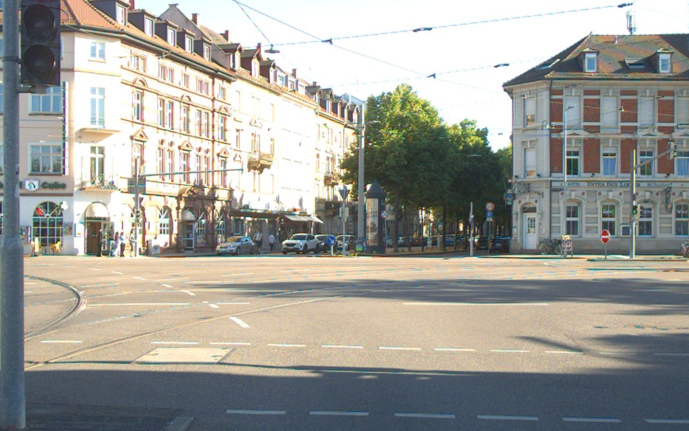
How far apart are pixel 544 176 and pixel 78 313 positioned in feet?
153

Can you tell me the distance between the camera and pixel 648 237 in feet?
188

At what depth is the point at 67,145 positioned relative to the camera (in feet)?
187

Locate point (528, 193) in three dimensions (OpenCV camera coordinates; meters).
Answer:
(12.52, -1.42, 58.45)

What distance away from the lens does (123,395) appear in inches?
295

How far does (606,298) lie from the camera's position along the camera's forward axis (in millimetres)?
18177

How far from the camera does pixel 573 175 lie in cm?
5736

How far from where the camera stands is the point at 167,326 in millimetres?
12596

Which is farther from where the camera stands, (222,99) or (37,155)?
(222,99)

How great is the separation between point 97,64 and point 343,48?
4236cm

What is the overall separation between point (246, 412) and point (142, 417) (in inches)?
33.0

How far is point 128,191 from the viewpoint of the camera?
6006 cm

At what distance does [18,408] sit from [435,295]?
13.1m

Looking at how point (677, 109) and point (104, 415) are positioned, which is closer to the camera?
point (104, 415)

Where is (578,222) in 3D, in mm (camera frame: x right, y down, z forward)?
(15786, 424, 57739)

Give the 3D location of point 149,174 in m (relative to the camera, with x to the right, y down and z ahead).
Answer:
(-13.02, -2.62, 58.19)

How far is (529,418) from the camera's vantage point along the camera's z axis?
22.9ft

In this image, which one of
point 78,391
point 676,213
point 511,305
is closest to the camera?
point 78,391

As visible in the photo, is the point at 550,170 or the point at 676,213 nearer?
the point at 550,170

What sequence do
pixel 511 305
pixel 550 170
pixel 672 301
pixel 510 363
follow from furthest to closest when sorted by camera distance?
pixel 550 170 > pixel 672 301 > pixel 511 305 > pixel 510 363

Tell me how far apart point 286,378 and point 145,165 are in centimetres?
5617

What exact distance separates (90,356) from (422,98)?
62119 mm

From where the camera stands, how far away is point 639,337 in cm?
1221
